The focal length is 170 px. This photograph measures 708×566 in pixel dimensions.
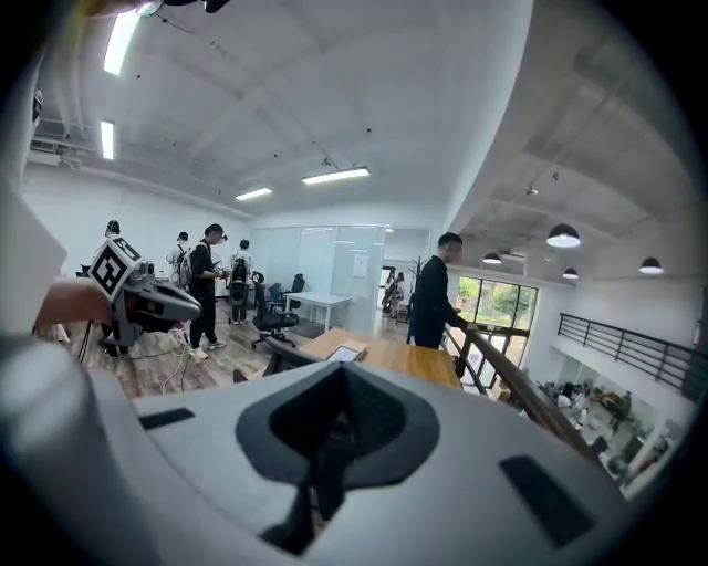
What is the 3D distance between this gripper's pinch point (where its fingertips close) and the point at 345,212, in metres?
3.922

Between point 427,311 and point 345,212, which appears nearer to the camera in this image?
point 427,311

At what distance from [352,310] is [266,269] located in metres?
2.769

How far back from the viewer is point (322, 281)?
3.866m

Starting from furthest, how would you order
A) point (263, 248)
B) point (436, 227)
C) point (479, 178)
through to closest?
point (263, 248) → point (436, 227) → point (479, 178)

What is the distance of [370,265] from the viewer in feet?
11.426

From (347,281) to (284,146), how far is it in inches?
123.42

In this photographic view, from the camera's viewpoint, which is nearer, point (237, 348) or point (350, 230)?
point (237, 348)

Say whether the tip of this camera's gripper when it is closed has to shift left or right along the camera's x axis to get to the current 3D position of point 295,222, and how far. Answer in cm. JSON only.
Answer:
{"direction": "left", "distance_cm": 132.3}

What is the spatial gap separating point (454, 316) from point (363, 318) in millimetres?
2515

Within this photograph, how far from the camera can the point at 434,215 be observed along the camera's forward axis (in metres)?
2.990

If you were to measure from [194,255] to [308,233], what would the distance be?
2.703 meters

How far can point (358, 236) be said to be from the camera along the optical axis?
356.6cm

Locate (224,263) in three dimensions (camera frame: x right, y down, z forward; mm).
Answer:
(-3497, -521, 4139)

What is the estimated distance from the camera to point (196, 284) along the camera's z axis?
5.594ft

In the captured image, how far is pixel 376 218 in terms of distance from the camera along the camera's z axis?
3418 mm

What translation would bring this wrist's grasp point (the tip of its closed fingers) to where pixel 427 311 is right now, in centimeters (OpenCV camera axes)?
(66.8, 18.7, 116.4)

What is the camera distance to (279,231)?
14.302 feet

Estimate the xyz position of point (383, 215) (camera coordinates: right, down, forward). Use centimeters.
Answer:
(78.5, -142.7, 336.7)

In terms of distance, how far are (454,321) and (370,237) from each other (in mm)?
2689

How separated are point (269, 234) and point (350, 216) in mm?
2471

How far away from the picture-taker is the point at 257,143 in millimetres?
2528

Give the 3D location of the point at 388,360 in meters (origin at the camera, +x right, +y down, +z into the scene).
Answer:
(0.278, 0.520, 1.016)

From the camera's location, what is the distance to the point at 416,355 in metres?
1.112

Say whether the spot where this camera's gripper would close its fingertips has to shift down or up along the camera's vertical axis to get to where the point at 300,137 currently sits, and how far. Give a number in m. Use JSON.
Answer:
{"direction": "up", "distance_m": 2.723}

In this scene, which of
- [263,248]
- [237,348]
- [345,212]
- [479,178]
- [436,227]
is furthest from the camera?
[263,248]

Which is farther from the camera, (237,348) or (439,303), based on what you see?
(237,348)
